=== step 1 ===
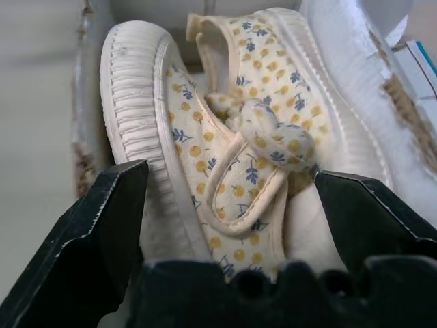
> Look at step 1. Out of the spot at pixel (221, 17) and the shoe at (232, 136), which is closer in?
The shoe at (232, 136).
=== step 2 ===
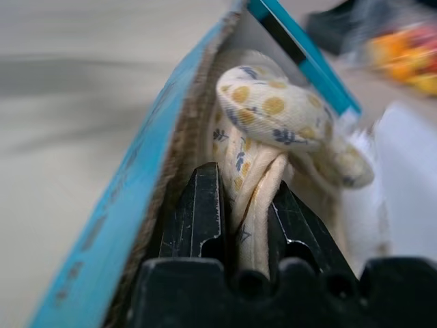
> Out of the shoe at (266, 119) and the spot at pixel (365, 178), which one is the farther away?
The spot at pixel (365, 178).
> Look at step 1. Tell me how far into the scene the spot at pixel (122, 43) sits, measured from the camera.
11.6 centimeters.
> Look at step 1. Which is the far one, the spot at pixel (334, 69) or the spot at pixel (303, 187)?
The spot at pixel (334, 69).
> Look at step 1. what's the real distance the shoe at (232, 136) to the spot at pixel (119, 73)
5.3 centimeters.
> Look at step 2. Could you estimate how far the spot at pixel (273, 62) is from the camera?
11.3 centimeters.
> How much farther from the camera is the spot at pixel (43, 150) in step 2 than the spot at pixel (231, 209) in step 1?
12.7 centimeters.
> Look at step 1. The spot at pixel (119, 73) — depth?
10.9 centimeters.
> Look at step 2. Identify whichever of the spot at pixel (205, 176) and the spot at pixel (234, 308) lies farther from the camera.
The spot at pixel (205, 176).
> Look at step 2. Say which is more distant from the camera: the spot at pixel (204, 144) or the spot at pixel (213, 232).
The spot at pixel (204, 144).
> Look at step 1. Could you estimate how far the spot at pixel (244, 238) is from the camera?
10.1 centimeters.
